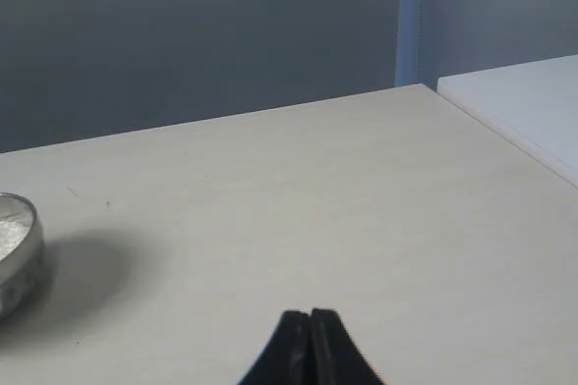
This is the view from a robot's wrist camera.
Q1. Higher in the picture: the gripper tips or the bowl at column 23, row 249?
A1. The bowl at column 23, row 249.

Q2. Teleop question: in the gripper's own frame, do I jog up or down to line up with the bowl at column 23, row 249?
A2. Down.

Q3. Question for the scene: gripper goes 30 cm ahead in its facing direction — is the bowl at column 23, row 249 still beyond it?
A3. No.

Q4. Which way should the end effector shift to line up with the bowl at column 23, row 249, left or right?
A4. Left.

